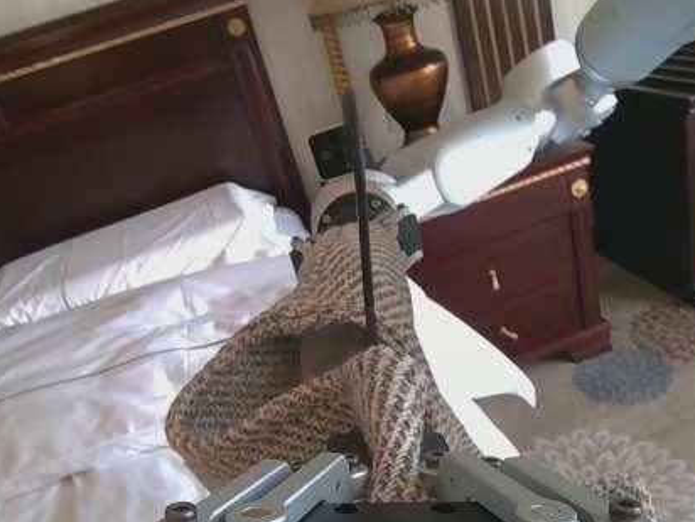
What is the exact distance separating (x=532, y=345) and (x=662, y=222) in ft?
1.78

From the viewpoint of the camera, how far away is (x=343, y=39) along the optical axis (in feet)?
6.33

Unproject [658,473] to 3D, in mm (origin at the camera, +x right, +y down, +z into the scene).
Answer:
(674, 461, 1413)

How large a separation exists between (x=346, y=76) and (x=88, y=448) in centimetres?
134.9

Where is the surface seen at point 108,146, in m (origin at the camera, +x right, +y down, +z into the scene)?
(-0.647, -0.310, 1.813)

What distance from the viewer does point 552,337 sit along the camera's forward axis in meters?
1.79

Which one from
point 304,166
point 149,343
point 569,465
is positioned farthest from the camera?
point 304,166

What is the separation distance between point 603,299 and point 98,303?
4.875ft

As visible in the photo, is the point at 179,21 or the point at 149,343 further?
the point at 179,21

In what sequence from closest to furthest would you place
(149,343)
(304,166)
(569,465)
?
(149,343) → (569,465) → (304,166)

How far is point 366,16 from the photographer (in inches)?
64.78

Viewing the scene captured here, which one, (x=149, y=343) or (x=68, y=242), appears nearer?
(x=149, y=343)

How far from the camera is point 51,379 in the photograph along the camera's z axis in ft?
3.58

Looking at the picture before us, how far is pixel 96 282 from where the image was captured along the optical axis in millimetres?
1492

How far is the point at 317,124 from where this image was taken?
1997 mm

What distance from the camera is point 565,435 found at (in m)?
1.59

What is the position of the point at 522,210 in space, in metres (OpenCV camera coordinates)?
(0.426, -0.122, 1.630)

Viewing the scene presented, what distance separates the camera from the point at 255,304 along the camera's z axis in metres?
1.18

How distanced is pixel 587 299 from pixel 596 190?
1.927 feet

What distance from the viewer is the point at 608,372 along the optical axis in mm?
1746

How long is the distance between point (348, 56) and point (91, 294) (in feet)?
3.27

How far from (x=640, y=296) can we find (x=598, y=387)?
0.45 meters

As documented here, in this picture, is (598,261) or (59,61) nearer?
(59,61)
